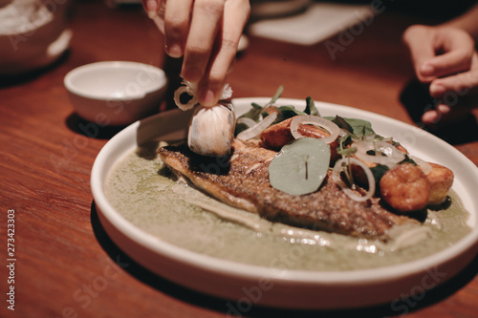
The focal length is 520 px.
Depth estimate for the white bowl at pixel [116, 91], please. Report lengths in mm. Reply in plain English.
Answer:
From the lens, the white bowl at pixel [116, 91] is about 480 mm away.
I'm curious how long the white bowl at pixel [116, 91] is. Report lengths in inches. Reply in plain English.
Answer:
Lengthwise, the white bowl at pixel [116, 91] comes in at around 3.3 in.
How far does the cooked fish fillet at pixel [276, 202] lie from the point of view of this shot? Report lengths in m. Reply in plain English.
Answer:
The estimated depth of the cooked fish fillet at pixel [276, 202] from the camera is 0.323 m.
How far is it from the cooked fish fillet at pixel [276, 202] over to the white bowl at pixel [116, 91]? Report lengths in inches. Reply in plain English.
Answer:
In the real scene, the cooked fish fillet at pixel [276, 202] and the white bowl at pixel [116, 91] are separated by 8.9 in, point to point.
